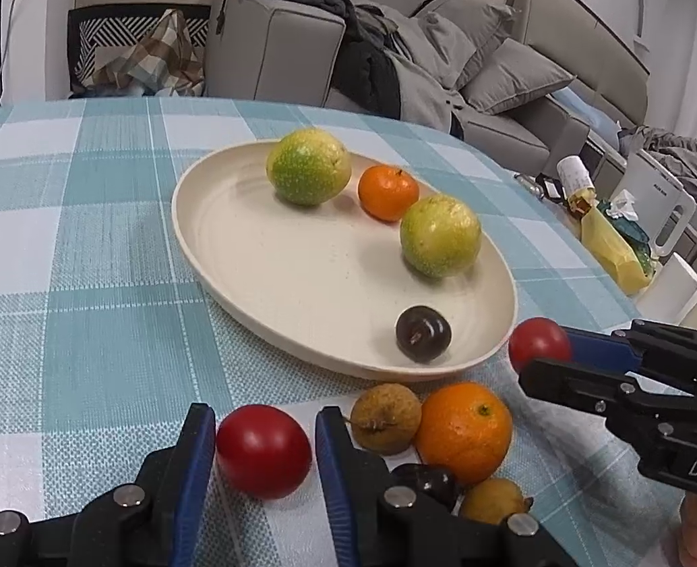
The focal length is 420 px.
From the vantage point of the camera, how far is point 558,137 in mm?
1407

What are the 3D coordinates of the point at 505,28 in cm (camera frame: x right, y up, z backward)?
(60.6, 89.3, -119.9)

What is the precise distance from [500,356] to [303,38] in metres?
0.841

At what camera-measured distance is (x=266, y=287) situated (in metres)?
0.196

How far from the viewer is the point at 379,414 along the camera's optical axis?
14.3cm

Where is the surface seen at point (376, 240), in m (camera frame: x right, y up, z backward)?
(0.018, 0.027, -0.259)

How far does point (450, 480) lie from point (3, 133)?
386mm

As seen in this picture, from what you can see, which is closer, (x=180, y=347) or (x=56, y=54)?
(x=180, y=347)

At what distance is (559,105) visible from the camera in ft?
4.550

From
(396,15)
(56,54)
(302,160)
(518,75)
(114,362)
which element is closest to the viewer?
(114,362)

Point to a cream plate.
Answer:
(187, 237)

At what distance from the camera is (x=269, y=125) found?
0.367 m

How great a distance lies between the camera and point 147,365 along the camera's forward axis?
0.146 m

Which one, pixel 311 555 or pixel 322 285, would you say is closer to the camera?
pixel 311 555

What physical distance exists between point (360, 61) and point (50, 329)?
971 millimetres

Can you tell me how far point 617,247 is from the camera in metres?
0.586

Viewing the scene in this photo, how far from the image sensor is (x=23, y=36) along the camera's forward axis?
0.657m

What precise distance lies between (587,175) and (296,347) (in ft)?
2.675
